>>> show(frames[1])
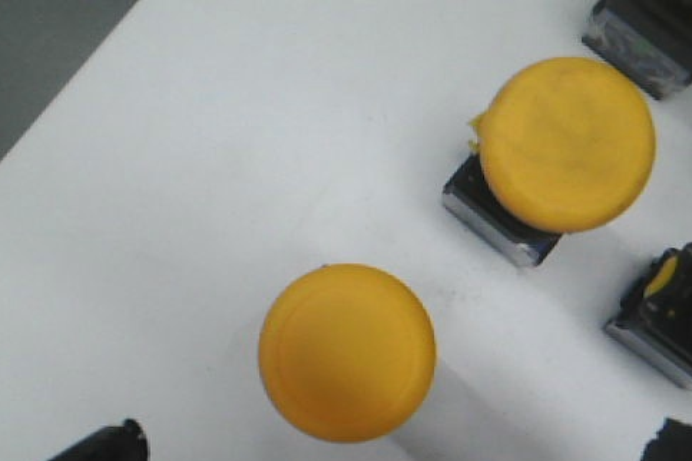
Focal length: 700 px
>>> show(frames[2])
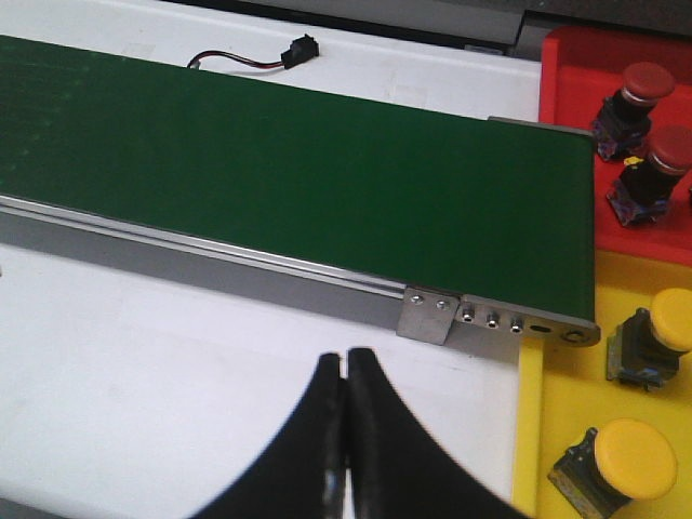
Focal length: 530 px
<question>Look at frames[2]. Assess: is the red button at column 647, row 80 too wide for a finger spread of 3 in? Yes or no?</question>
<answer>No.</answer>
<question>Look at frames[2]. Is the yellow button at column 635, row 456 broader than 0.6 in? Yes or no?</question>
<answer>Yes.</answer>
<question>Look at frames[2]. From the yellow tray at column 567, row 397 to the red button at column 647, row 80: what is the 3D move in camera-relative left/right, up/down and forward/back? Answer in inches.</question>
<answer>3 right / 9 up / 2 forward</answer>
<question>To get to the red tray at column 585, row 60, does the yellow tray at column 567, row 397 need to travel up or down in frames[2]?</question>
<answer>up</answer>
